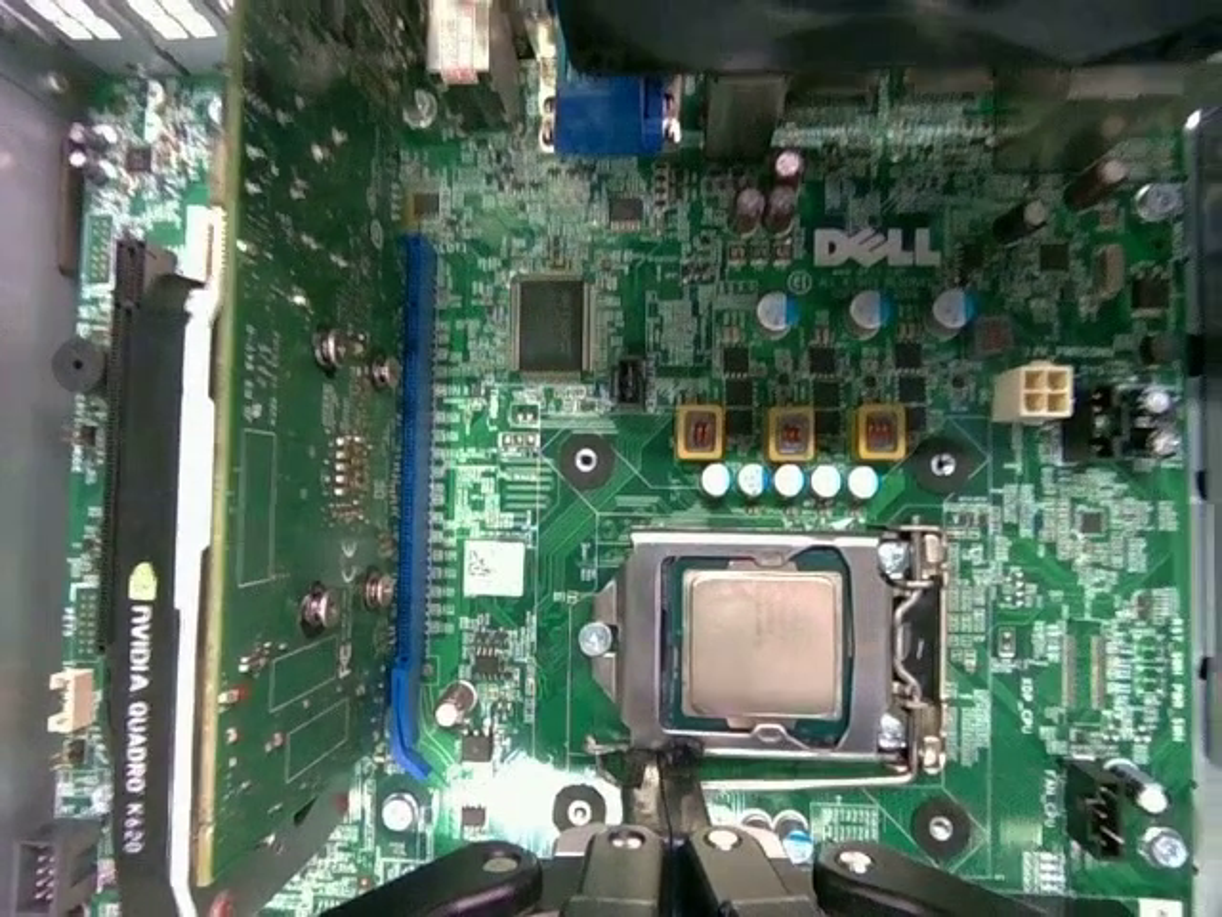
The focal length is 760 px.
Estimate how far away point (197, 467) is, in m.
0.10
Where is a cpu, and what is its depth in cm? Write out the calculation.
Pixel: (764, 640)
Opposite edges: (684, 649), (842, 649)
Span in pixels = 842 - 684 = 158 px
Actual span ≈ 3.2 cm
Distance from the camera = focal length × actual span / span in pixels = 760 × 3.2 / 158 = 15.4 cm
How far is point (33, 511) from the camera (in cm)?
17.0
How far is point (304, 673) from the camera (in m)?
0.12
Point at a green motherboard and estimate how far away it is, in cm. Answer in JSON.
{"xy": [573, 228], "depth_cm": 16.7}
